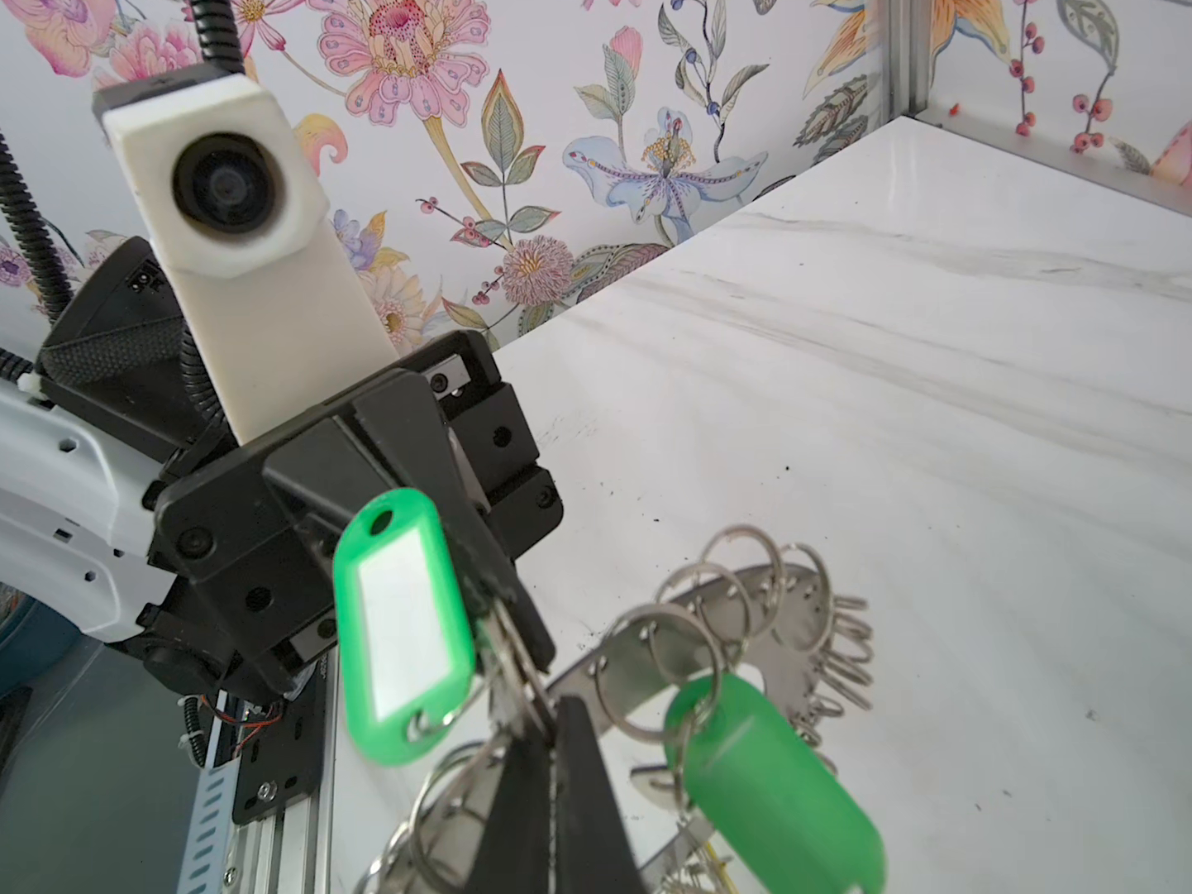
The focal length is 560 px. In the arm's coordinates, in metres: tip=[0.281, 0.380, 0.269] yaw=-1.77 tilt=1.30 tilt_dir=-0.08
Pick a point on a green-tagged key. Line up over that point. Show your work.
Green-tagged key: at (406, 645)
Where the gripper would land: (541, 734)
Offset right in the image ≈ -0.012 m
Offset up in the image ≈ 0.006 m
Image right, in the arm's axes = (cos(yaw), sin(yaw)) = (cos(-1.77), sin(-1.77)) = (-0.198, -0.980)
Image up, in the arm's axes = (-sin(yaw), cos(yaw)) = (0.980, -0.198)
Move = offset right × image right + offset up × image up = -0.012 × (-0.198, -0.980) + 0.006 × (0.980, -0.198) = (0.008, 0.011) m
Target = tip + move = (0.281, 0.380) + (0.008, 0.011) = (0.289, 0.391) m
Length of the move = √(0.008² + 0.011²) = 0.014 m
Lined up to begin with (within 0.02 m)? 0.014 < 0.02, so yes
